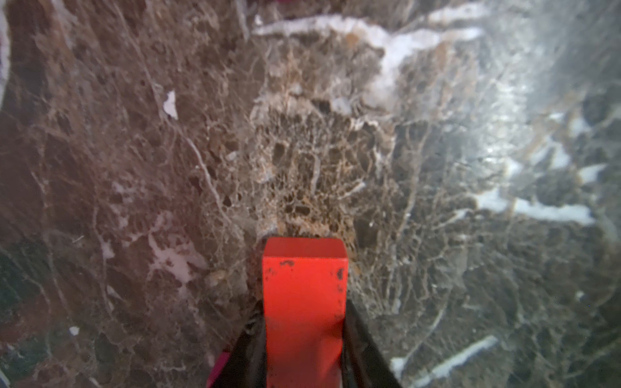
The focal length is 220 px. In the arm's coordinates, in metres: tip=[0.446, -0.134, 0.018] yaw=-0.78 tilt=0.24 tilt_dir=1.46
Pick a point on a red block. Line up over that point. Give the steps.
Red block: pixel (304, 295)
Where the gripper would land: (305, 311)
Gap right in the image ~ 0.002 m
Gap up in the image ~ 0.018 m
Image right, in the arm's axes = (cos(yaw), sin(yaw)) = (cos(-0.78), sin(-0.78)) = (0.711, -0.703)
Image up, in the arm's axes = (-sin(yaw), cos(yaw)) = (0.703, 0.711)
Move = gap right * image right + gap up * image up = 0.002 * (0.711, -0.703) + 0.018 * (0.703, 0.711) = (0.014, 0.011) m
New position = tip + move = (0.446, -0.134) + (0.014, 0.011) = (0.460, -0.123) m
Distance to move = sqrt(0.014**2 + 0.011**2) = 0.018 m
Already lined up (within 0.02 m)? 0.018 < 0.02, so yes
